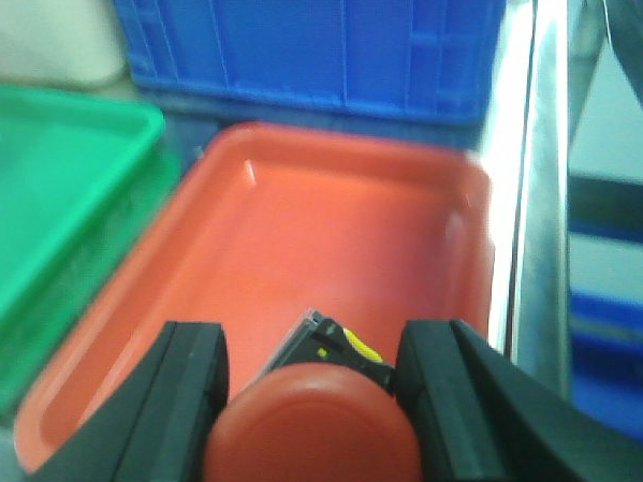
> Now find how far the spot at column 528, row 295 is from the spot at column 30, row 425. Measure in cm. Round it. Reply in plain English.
That's roughly 32 cm.
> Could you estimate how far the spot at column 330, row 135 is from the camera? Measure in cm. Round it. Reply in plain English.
Somewhere near 48 cm.
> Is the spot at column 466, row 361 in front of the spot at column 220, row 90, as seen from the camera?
yes
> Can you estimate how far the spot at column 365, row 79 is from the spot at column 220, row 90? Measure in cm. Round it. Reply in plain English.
Best guess: 17 cm.
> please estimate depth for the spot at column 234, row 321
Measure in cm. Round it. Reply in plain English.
Estimated at 39 cm.
